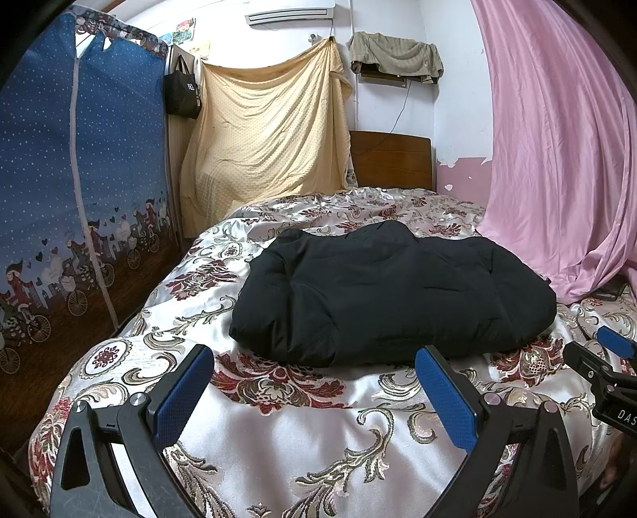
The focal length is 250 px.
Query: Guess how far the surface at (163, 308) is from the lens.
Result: About 33.0 cm
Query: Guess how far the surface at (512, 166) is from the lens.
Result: About 71.0 cm
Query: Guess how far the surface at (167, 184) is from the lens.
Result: About 118.3 cm
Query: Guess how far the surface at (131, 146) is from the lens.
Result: About 76.0 cm
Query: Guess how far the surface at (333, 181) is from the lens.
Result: About 175.0 cm
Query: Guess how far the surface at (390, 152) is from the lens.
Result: About 175.6 cm
